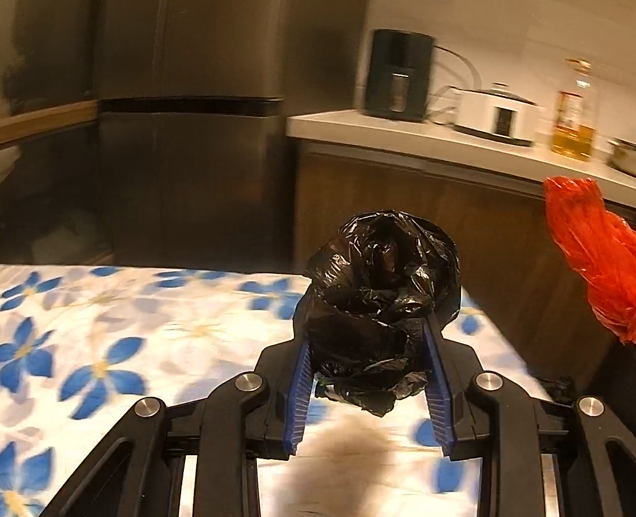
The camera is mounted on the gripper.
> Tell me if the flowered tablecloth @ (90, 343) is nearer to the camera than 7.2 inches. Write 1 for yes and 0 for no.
0
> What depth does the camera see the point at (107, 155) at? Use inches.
38.7 inches
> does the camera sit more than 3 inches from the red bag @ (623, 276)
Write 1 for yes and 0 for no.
1
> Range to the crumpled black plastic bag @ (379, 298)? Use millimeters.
113 millimeters
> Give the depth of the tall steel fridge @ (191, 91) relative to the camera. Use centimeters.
75.8 centimeters
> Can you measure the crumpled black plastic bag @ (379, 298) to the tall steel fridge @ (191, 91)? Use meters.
0.846 meters
